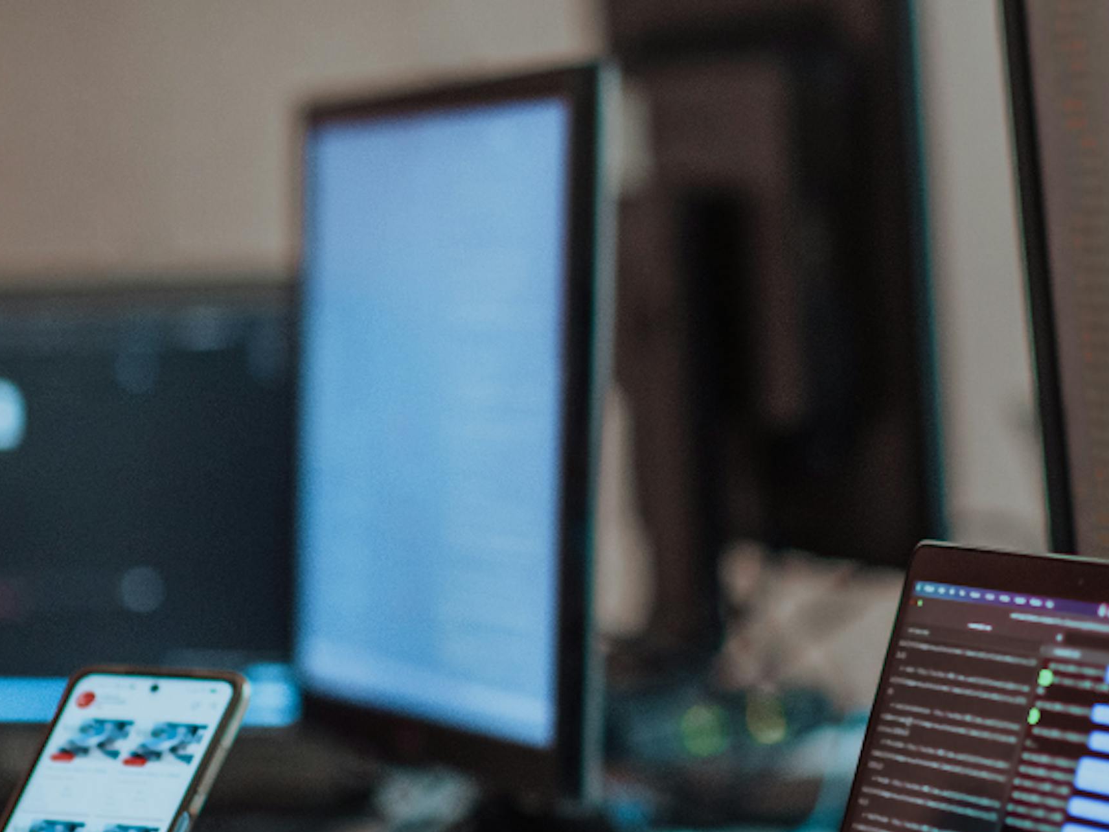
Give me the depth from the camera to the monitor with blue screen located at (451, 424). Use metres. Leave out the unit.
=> 1.71
